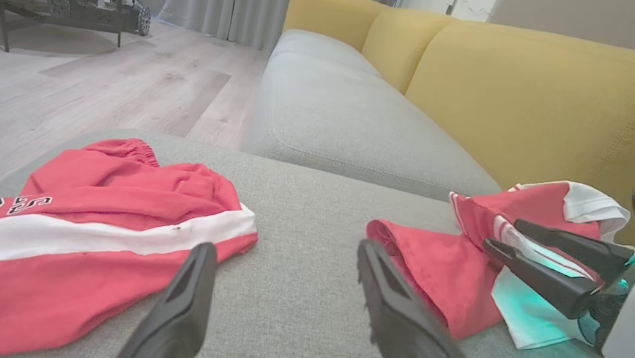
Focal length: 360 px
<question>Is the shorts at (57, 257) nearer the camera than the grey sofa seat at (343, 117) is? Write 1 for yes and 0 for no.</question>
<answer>1</answer>
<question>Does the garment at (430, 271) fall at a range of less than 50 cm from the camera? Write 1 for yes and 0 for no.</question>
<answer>1</answer>
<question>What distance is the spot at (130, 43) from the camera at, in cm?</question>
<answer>Approx. 242.2 cm</answer>
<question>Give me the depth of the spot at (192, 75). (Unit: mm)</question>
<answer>Approx. 2141 mm</answer>
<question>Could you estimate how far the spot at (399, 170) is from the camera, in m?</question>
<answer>Approx. 0.720 m</answer>
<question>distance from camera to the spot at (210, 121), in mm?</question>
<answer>Approx. 1580 mm</answer>
